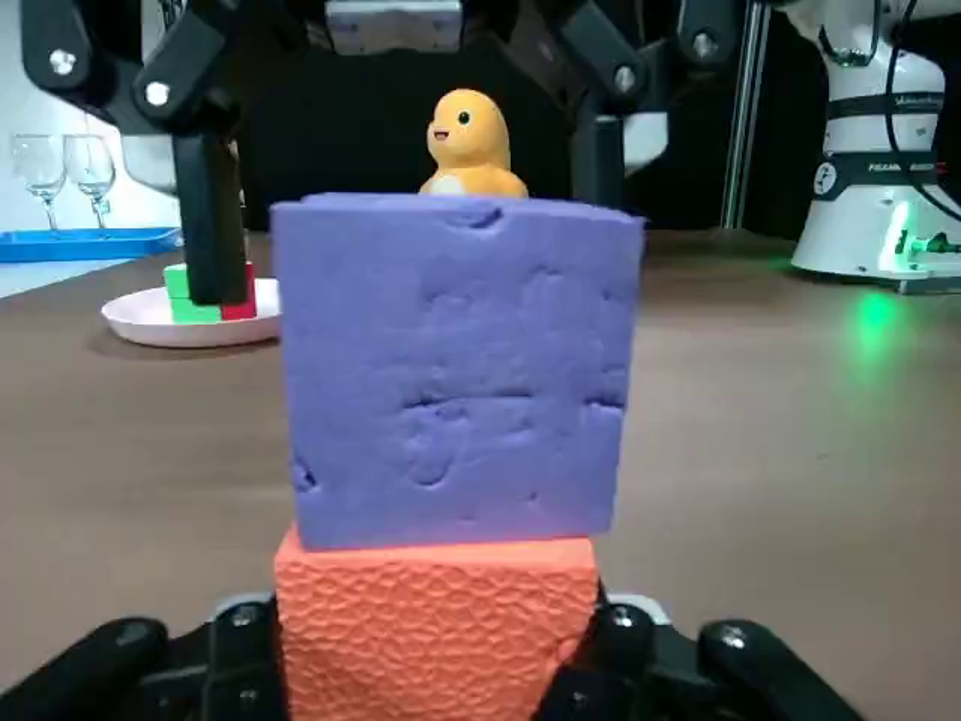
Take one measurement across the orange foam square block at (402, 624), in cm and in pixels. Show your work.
Physical size ~ 5.6 cm
Edges: (280, 624), (589, 624)
Size in pixels = 589 - 280 = 309 px
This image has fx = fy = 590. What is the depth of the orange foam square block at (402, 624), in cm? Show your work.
Distance = focal length * physical size / size in pixels = 590 * 5.6 / 309 = 10.7 cm
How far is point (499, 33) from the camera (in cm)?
17.3
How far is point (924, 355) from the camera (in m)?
0.426
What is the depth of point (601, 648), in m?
0.096
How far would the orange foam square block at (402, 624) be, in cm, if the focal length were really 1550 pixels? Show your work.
Distance = focal length * physical size / size in pixels = 1550 * 5.6 / 309 = 28.1 cm
